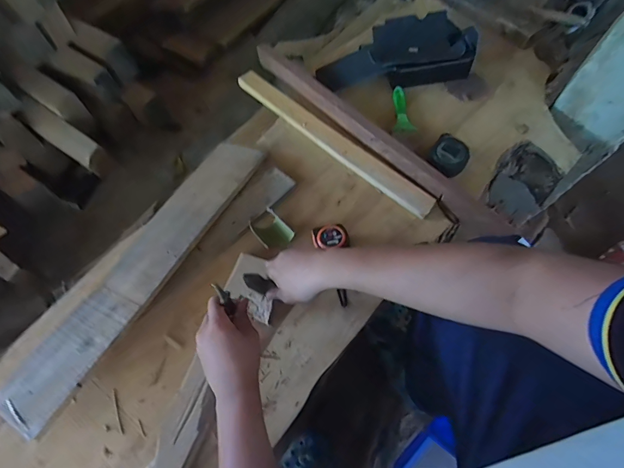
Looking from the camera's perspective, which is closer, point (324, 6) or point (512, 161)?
point (512, 161)

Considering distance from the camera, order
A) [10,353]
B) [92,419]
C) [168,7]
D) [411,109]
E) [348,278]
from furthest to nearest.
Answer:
[168,7], [411,109], [10,353], [92,419], [348,278]

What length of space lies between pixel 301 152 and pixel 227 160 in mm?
162

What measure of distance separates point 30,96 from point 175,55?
2.091 ft

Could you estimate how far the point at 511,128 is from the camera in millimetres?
737

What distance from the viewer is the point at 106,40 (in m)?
1.034

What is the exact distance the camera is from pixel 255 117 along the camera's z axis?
34.60 inches

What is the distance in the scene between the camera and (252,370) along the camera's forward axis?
17.96 inches

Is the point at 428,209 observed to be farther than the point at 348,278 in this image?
Yes

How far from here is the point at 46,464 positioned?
1.784ft

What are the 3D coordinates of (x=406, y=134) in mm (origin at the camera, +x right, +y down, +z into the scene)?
(197, -208, 768)

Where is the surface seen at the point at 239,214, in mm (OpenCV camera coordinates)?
(-142, -39, 723)

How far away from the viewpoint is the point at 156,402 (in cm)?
57.9

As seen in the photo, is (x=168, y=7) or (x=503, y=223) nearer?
(x=503, y=223)

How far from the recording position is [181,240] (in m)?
0.661

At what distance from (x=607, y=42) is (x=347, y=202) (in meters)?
0.521

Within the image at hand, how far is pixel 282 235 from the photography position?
693 millimetres

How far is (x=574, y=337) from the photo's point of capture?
0.342 meters

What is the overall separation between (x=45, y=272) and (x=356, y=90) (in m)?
1.018

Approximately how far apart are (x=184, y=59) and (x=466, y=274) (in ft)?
4.869

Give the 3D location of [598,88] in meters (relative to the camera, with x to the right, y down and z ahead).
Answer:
(0.550, -0.280, 0.707)

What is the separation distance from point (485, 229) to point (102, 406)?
0.691 m

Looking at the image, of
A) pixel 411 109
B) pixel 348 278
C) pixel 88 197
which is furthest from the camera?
pixel 88 197
